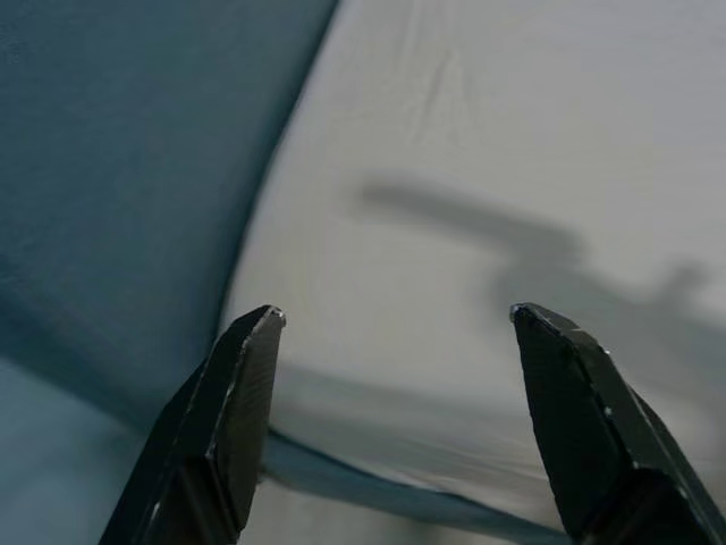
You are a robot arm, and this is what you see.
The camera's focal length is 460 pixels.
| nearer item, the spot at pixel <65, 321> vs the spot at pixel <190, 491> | The spot at pixel <190, 491> |
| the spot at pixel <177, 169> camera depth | 293 mm |
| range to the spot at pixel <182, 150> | 293 mm |
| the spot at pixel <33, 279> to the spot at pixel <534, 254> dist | 289 mm |
